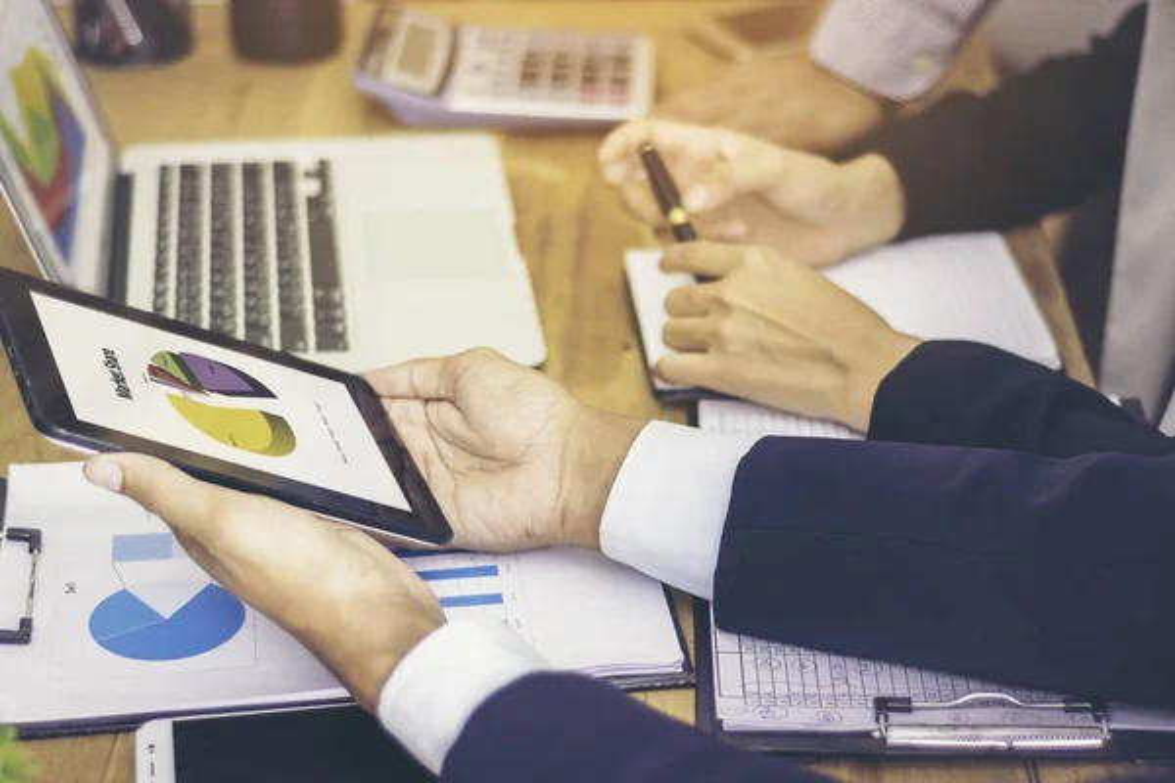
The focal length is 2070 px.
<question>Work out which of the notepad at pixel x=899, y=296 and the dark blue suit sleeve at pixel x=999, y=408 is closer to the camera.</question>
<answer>It's the dark blue suit sleeve.</answer>
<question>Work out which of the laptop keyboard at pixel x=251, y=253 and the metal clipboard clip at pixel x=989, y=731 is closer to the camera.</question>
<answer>It's the metal clipboard clip.</answer>
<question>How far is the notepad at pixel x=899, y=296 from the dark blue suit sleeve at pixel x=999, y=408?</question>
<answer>Straight line: 18.7cm.</answer>
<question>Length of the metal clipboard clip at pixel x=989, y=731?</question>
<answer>About 11.1cm.</answer>
